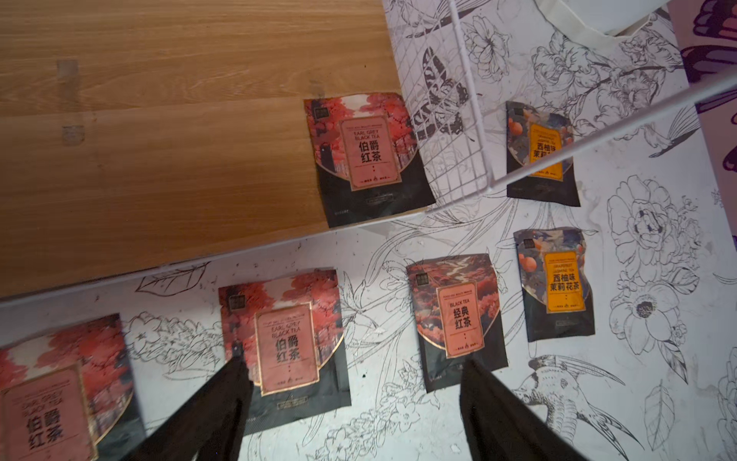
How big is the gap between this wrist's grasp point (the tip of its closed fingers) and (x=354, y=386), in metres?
0.103

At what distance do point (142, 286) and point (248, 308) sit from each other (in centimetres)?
6.3

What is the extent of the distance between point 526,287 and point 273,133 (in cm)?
23.5

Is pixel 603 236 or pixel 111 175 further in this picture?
pixel 603 236

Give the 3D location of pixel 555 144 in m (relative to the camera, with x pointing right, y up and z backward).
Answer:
(0.189, 0.072, -0.245)

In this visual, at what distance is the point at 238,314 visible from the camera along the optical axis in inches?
6.64

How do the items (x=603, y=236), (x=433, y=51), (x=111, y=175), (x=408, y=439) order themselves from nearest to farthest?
(x=111, y=175) → (x=408, y=439) → (x=433, y=51) → (x=603, y=236)

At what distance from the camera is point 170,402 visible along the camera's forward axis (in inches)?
6.13

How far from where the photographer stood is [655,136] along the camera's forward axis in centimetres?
28.7

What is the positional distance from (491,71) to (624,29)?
14.7cm

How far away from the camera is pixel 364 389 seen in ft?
0.602

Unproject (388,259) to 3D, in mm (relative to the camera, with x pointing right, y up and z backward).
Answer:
(24, -25, -198)

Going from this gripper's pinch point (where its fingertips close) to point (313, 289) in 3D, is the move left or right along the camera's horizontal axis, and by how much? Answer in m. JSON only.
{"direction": "left", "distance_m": 0.031}

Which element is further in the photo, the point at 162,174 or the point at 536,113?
the point at 536,113

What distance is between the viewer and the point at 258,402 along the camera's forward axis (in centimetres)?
16.7

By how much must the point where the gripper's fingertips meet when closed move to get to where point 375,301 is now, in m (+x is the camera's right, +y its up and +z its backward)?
(0.014, -0.003, -0.097)

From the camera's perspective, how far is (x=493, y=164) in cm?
23.1

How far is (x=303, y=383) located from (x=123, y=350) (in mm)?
109

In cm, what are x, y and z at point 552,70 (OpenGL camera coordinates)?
(19.9, 14.8, -26.2)

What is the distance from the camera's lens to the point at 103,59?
15.6 cm

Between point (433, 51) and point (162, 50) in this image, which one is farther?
point (433, 51)

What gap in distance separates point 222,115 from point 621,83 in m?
0.404

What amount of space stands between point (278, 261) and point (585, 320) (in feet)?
0.899

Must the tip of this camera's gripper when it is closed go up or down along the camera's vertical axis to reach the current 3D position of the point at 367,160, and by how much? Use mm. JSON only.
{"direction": "up", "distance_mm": 94}

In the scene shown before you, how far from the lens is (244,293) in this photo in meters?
0.171

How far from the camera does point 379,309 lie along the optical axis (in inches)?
7.58

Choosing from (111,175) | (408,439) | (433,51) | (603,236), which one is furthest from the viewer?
(603,236)
